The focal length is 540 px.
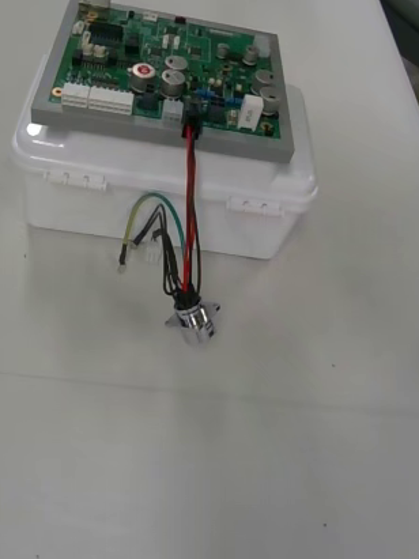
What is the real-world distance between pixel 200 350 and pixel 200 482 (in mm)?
101

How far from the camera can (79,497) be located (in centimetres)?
37.5

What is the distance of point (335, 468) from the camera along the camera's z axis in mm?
421

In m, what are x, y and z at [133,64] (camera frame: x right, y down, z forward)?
(-0.060, -0.171, 0.407)

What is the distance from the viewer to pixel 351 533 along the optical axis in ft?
1.308

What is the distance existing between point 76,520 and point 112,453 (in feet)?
0.152

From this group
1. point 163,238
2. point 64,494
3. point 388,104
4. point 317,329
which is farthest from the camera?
point 388,104

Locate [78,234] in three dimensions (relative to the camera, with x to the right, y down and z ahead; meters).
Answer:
(-0.119, -0.041, 0.484)

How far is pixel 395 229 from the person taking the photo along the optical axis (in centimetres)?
57.6

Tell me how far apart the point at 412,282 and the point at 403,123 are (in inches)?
10.45

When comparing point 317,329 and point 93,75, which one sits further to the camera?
point 317,329

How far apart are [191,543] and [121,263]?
0.737 ft

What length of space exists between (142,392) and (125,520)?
0.088 meters

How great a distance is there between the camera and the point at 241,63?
435 mm

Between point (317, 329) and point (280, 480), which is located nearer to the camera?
point (280, 480)

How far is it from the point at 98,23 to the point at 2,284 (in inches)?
9.08

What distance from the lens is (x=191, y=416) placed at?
1.373ft

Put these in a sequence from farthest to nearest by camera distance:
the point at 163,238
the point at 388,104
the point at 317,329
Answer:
the point at 388,104, the point at 317,329, the point at 163,238

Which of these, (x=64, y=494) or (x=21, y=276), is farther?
(x=21, y=276)

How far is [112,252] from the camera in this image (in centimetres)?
48.2

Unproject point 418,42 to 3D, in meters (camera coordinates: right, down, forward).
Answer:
(0.722, -0.817, 1.754)

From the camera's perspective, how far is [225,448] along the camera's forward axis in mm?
412

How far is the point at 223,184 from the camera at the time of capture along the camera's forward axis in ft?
1.366
